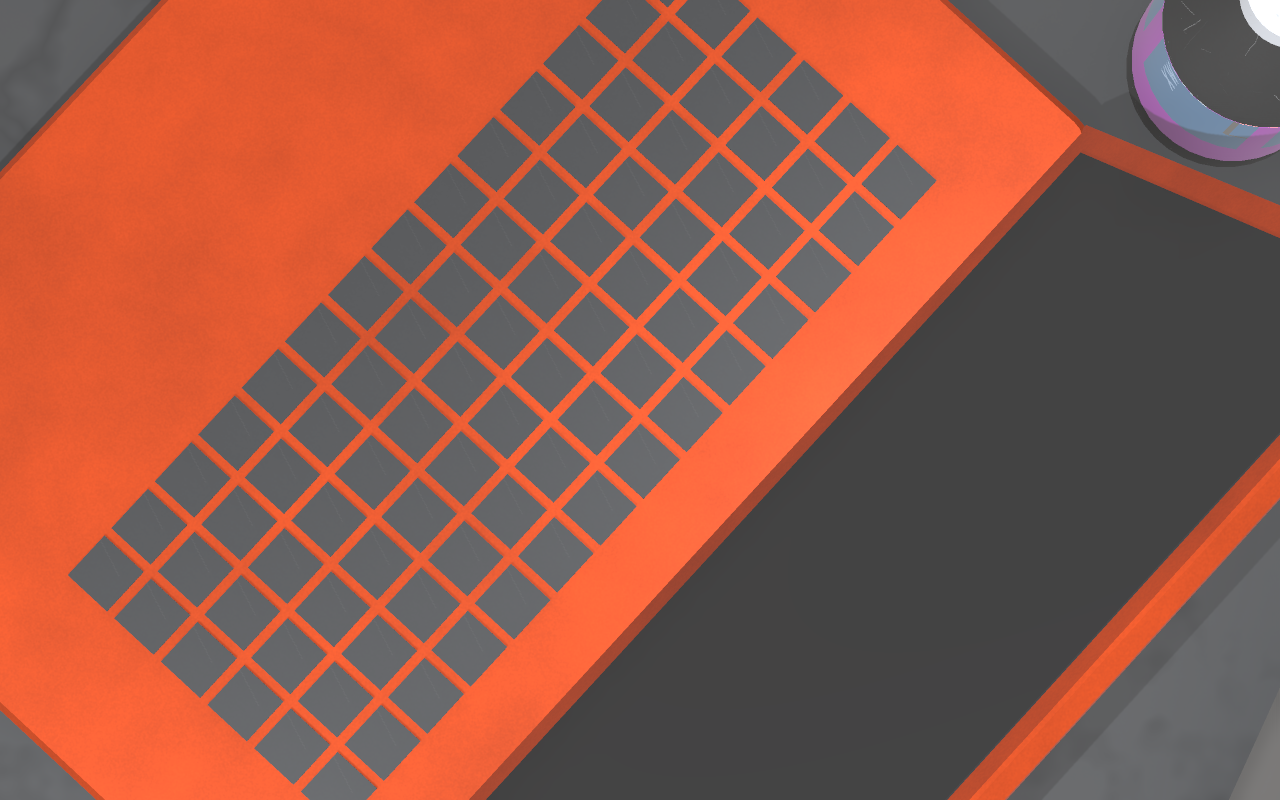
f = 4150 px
Along the viewing direction, how far away is the spot at pixel (x=998, y=639)?
It's about 1.09 meters away.

How far is the laptop at (x=604, y=404) from me, looking through this camera?
About 1.24 meters.

How distant is the laptop at (x=604, y=404) from the spot at pixel (x=431, y=259)?
Straight line: 0.07 meters.

Based on this photo, what's the distance between the spot at pixel (x=1193, y=141) and the spot at pixel (x=740, y=439)?
0.16 meters or so.

The spot at pixel (x=110, y=56) — depth?
I'd say 1.25 meters.

From this vantage point, how far off is the spot at pixel (x=1193, y=141)?
It's 1.23 meters away.

Camera-to-spot at pixel (x=751, y=318) range?
1.24 meters or so.

